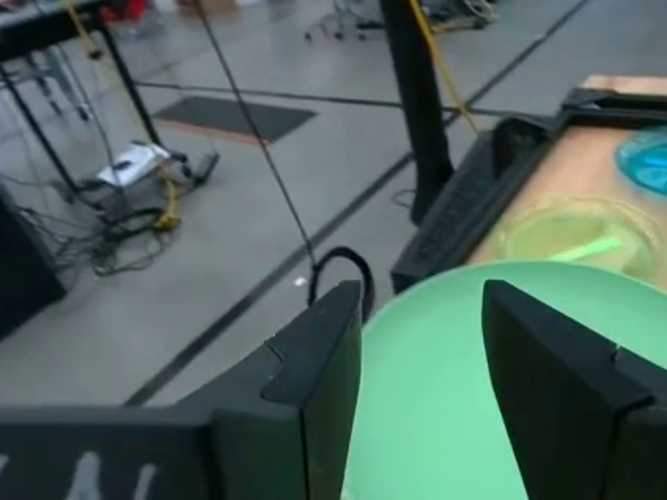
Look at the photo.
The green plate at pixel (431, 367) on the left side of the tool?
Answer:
no
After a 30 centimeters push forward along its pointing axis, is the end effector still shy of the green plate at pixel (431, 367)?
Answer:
no
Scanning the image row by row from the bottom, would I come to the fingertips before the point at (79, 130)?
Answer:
yes
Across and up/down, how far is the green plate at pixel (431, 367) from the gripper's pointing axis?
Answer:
right: 2.3 centimeters, then down: 14.8 centimeters
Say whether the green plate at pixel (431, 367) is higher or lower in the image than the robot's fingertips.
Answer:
lower
